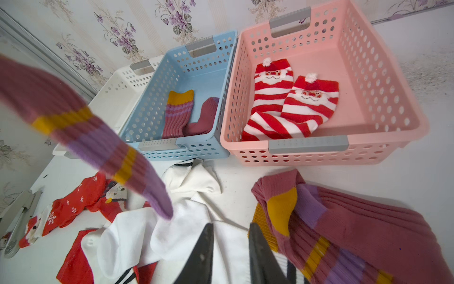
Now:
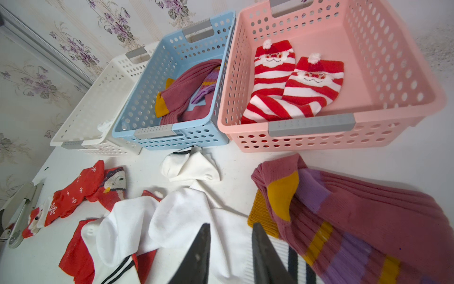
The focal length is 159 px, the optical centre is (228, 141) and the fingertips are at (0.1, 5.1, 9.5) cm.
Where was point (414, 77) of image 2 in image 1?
[401, 103]
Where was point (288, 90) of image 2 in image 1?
[286, 107]
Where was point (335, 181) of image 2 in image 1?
[332, 197]
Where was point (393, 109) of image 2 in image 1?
[383, 133]
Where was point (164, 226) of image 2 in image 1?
[166, 238]
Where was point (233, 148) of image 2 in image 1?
[234, 161]
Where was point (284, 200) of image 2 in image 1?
[284, 216]
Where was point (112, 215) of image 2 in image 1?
[114, 225]
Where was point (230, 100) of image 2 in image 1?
[232, 116]
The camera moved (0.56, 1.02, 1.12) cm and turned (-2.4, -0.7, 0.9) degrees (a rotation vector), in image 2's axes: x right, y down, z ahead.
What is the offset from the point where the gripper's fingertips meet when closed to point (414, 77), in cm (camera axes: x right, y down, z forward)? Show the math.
Match in image 1: (401, 103)
Lens distortion: small, but non-square pixels can throw off triangulation
Estimated depth ≈ 15.7 cm
Right of the camera ≈ 18.4 cm
Down from the camera ≈ -5.9 cm
From the fingertips = (right, down, depth) − fingertips = (18.4, -5.9, 15.7) − (0.1, 5.1, 9.5) = (18.3, -11.0, 6.2) cm
Would closing now pinch that exact spot? no
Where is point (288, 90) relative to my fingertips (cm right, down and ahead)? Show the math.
Match in image 1: (286, 107)
Lens distortion: small
Without the rotation = (286, 107) rotated by (2.4, 0.7, -0.9) degrees = (288, 99)
Shift in y = 99 − 90 = 9 px, too small to triangulate
Estimated depth ≈ 26.2 cm
Right of the camera ≈ 9.8 cm
Down from the camera ≈ -7.8 cm
From the fingertips = (right, down, depth) − fingertips = (9.8, -7.8, 26.2) − (0.1, 5.1, 9.5) = (9.7, -12.9, 16.7) cm
Would closing now pinch that exact spot? no
